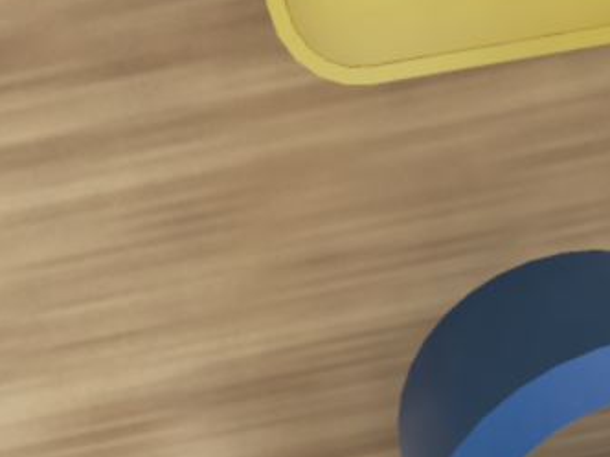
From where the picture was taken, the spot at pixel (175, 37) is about 15.0 cm away.
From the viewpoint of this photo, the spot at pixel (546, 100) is 14.8 cm away.
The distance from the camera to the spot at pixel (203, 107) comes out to 15.4 cm.
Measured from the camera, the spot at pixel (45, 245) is 16.6 cm away.
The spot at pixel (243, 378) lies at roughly 17.5 cm from the camera.
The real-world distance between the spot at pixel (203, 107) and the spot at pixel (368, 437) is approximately 10.0 cm.
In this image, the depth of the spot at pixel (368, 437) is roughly 17.9 cm.
